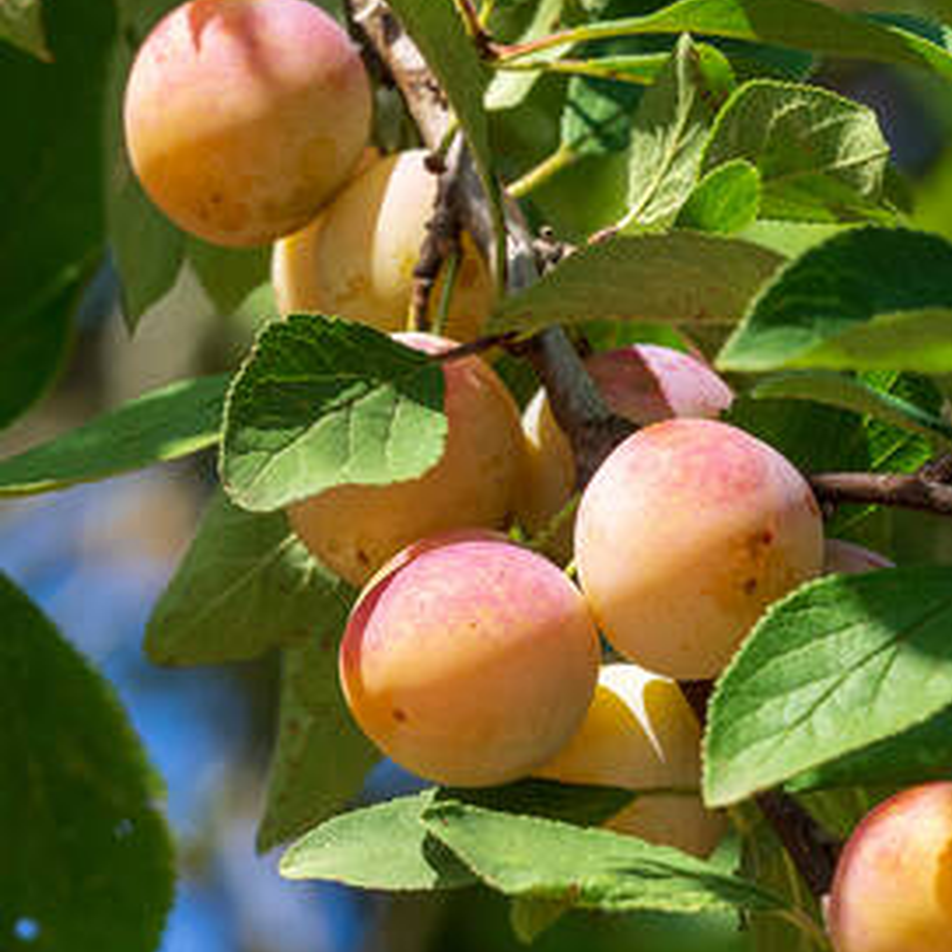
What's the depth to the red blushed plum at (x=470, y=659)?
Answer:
Approximately 440mm
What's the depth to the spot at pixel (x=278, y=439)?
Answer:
Approximately 454mm
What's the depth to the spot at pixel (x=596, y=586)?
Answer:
Approximately 453mm
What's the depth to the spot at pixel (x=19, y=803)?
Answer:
Approximately 602mm
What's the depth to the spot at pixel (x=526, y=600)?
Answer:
Approximately 448mm
